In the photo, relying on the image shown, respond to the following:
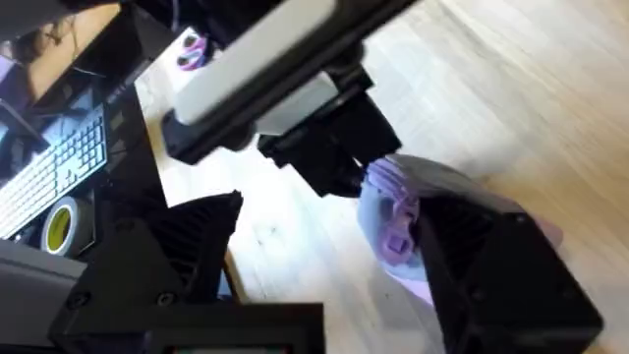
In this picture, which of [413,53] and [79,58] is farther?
[79,58]

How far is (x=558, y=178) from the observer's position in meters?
0.335

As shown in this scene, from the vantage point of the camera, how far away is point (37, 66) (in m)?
1.308

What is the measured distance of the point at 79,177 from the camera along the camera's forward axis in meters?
0.651

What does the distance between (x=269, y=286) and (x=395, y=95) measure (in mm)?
287

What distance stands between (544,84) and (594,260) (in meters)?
0.174

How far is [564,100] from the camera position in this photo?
1.148 feet

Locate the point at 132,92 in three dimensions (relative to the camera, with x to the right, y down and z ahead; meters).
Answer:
(-0.390, -0.166, 0.752)

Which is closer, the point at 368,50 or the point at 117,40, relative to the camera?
the point at 368,50

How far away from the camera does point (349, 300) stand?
0.402m

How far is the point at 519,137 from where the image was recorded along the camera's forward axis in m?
0.361

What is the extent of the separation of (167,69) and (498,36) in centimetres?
59.2

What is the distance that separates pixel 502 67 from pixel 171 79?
1.895ft

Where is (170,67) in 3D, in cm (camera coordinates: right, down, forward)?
(-29.3, -20.8, 71.1)

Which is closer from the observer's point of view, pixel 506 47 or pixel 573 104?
pixel 573 104

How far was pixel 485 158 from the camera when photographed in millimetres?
372

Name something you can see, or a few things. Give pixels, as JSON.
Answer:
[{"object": "pouch", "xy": [393, 210]}]

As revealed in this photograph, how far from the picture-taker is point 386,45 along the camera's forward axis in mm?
472
